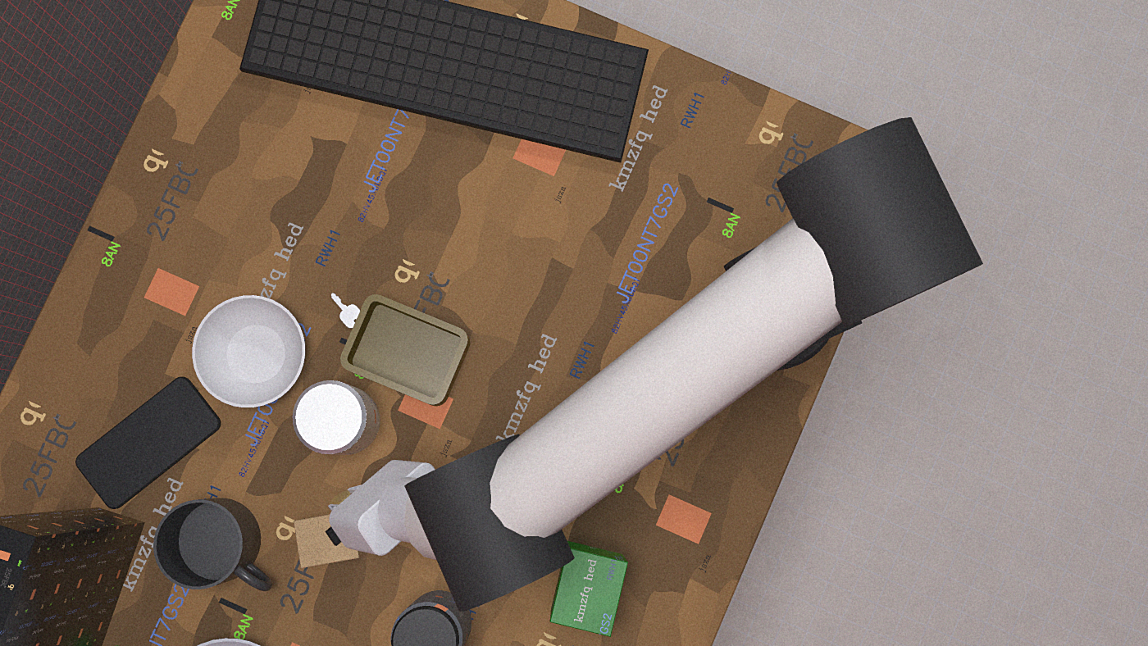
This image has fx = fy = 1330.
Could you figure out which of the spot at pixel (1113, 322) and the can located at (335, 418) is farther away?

spot at pixel (1113, 322)

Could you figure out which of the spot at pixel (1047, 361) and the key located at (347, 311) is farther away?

spot at pixel (1047, 361)

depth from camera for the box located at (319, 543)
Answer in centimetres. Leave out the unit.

140

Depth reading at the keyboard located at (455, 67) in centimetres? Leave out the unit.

146

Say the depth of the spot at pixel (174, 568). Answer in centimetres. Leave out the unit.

137

